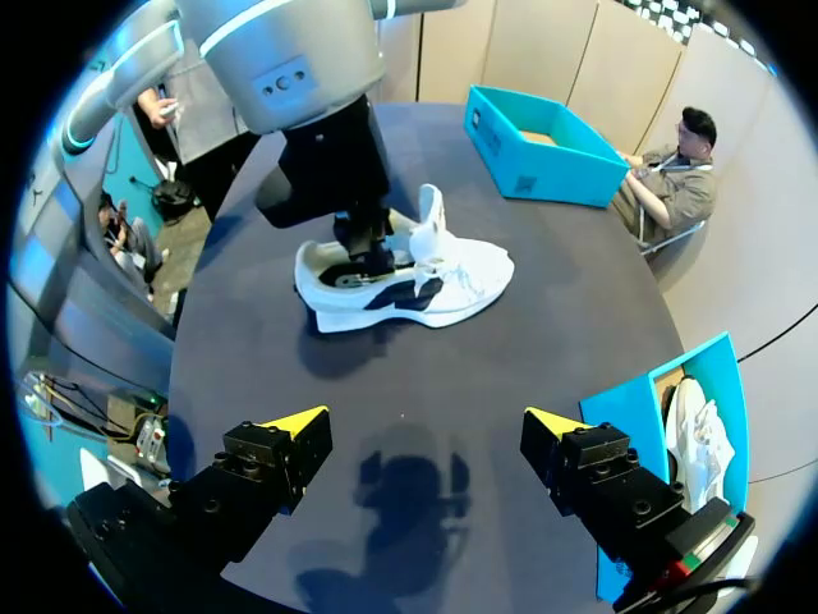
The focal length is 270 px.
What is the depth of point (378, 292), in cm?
29.8
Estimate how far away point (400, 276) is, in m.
0.30
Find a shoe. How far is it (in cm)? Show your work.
Location: (453, 278)
Opposite edges: (316, 315), (471, 239)
Span in pixels = √((471 − 316)² + (315 − 239)²) = 173 px
Actual span ≈ 23.1 cm
Distance = focal length × actual span ÷ span in pixels = 270 × 23.1 ÷ 173 = 36.1 cm
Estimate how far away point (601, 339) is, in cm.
37.2
